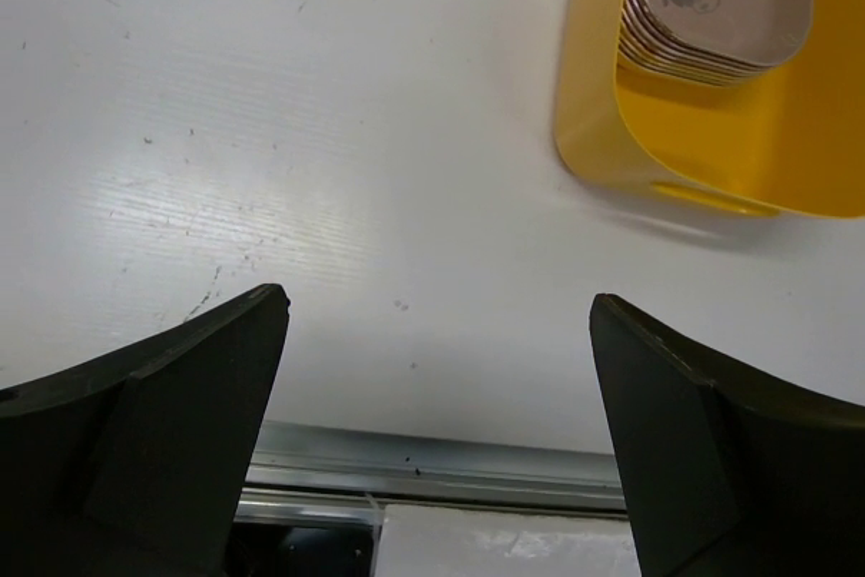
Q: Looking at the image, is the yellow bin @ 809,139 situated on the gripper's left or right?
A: Confirmed: right.
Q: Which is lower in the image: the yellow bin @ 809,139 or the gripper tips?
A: The gripper tips are lower in the image.
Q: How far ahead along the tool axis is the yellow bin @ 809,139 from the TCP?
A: About 9.3 inches, forward only.
